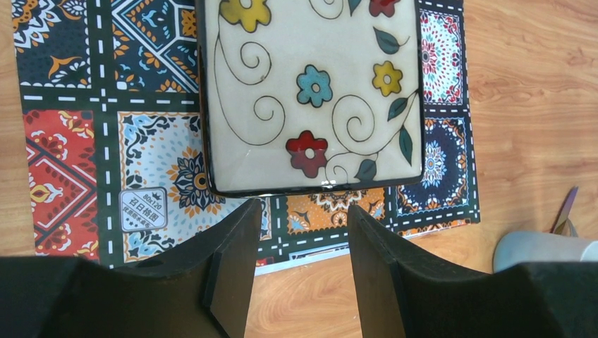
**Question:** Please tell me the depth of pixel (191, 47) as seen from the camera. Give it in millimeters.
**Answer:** roughly 224mm

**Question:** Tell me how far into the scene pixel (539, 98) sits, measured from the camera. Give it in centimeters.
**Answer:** roughly 43.4cm

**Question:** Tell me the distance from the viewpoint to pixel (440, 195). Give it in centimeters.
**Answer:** roughly 33.6cm

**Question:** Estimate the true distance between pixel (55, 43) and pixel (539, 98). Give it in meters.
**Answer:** roughly 0.552m

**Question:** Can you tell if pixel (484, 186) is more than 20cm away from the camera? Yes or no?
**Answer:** yes

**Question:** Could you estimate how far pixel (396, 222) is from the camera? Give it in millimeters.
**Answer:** roughly 308mm

